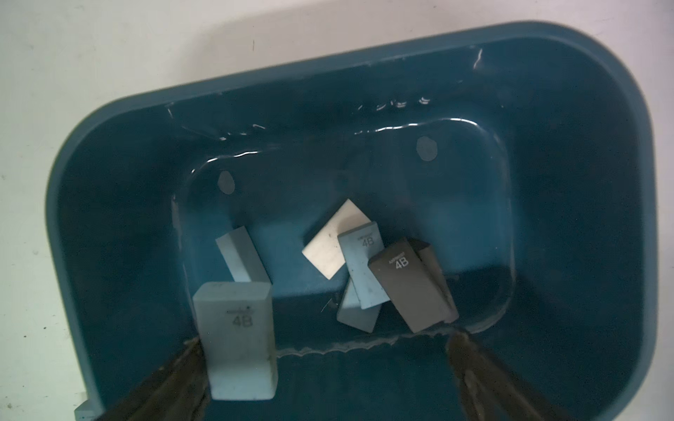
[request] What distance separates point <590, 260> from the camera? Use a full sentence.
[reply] Point <590, 260> lies at roughly 11.1 cm from the camera.
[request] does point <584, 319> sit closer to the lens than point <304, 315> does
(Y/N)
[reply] Y
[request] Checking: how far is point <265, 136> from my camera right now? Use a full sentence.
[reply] The camera is separated from point <265, 136> by 14.6 cm.
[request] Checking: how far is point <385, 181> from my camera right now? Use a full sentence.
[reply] Judging by eye, point <385, 181> is 15.3 cm from the camera.
